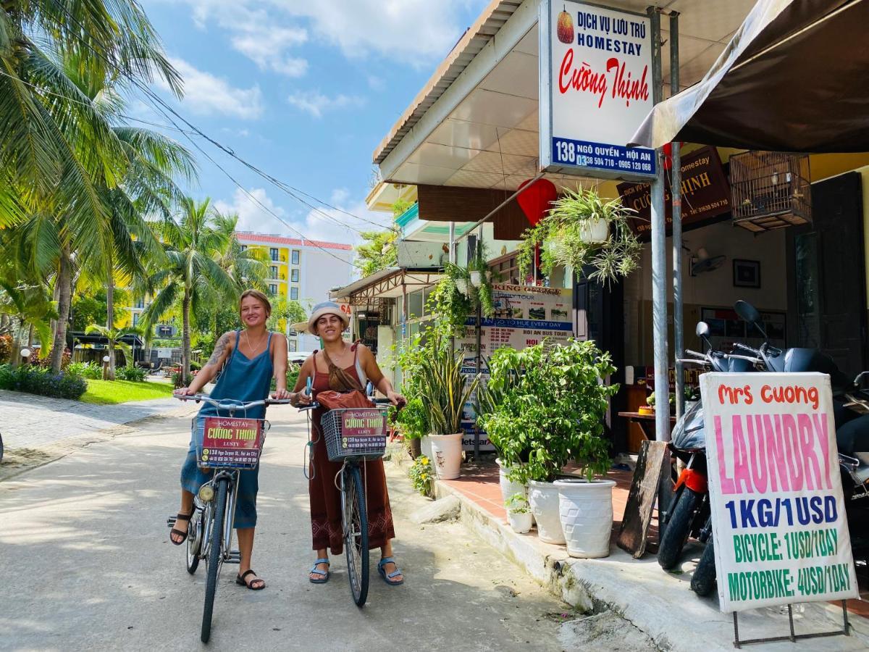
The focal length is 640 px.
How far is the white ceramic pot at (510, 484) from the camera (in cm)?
507.8
